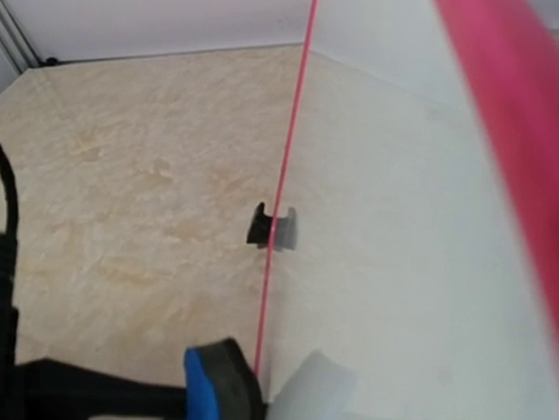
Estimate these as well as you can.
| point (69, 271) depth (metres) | 0.501 |
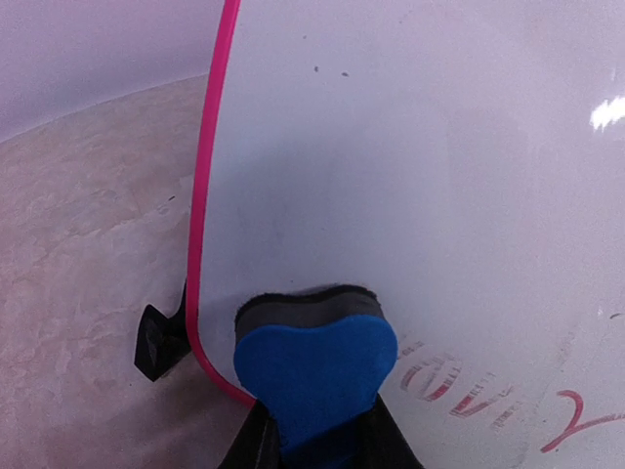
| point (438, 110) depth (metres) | 0.083 |
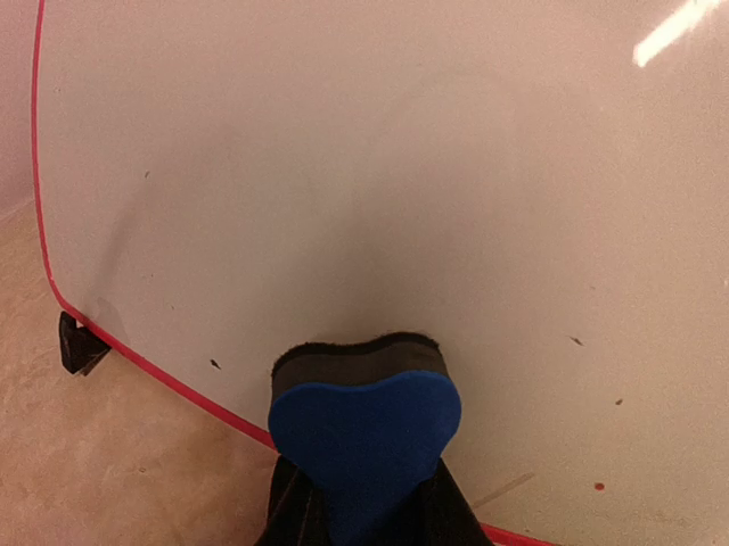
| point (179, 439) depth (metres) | 0.153 |
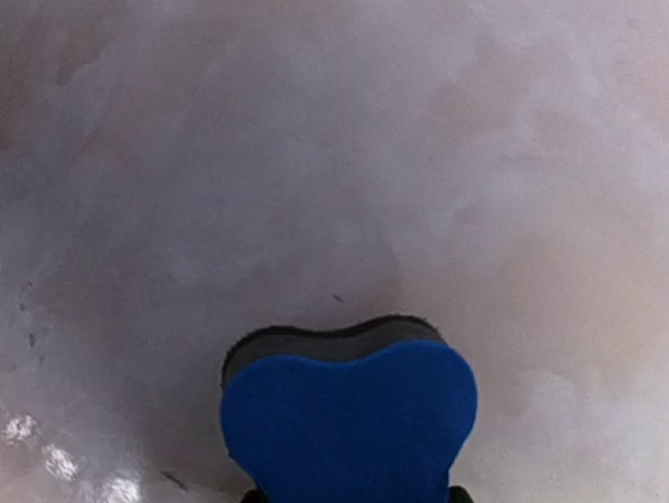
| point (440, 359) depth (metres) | 0.078 |
